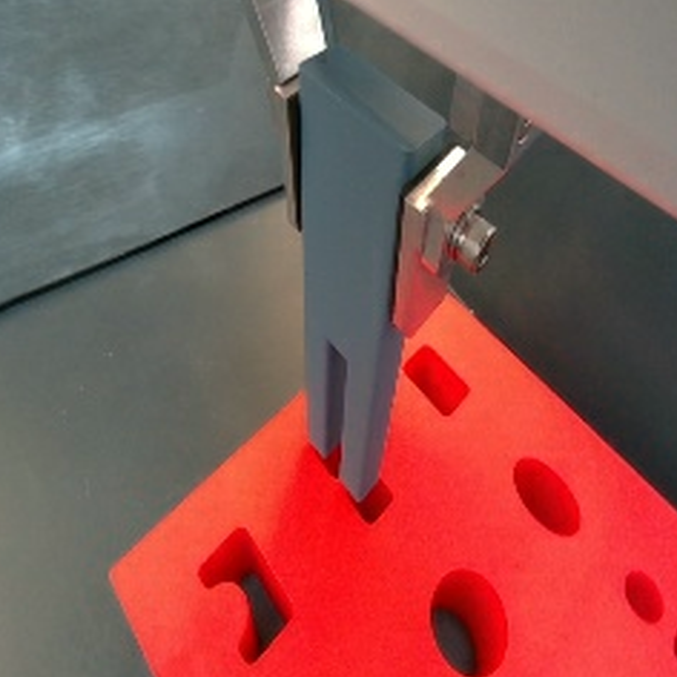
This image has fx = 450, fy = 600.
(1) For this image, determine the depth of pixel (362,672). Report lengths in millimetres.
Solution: Looks like 189 millimetres.
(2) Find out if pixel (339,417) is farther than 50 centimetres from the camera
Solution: no
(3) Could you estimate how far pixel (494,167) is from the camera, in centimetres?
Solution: I'd say 10.4 centimetres.
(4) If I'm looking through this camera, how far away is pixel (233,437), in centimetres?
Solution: The depth is 29.5 centimetres.
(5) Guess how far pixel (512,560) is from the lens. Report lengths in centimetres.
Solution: The camera is 21.6 centimetres from pixel (512,560).
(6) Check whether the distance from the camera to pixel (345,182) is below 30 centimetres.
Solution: yes
